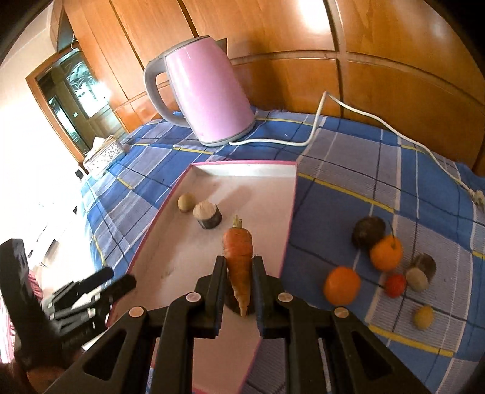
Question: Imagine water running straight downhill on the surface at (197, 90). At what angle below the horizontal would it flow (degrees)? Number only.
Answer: 86

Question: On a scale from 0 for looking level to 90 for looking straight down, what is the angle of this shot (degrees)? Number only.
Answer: 44

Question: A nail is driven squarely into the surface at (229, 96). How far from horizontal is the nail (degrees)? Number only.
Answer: 4

